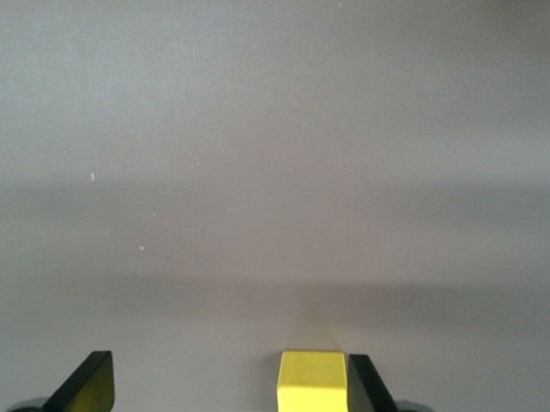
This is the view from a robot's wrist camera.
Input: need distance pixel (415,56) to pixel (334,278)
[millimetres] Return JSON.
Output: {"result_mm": 165}
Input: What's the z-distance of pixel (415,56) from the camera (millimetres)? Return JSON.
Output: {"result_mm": 267}
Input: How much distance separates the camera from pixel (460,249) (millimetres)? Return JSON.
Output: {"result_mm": 290}
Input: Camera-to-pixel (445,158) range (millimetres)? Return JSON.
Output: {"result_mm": 278}
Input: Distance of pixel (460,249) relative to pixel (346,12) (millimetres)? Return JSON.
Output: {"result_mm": 182}
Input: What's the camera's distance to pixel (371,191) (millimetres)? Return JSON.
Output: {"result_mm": 288}
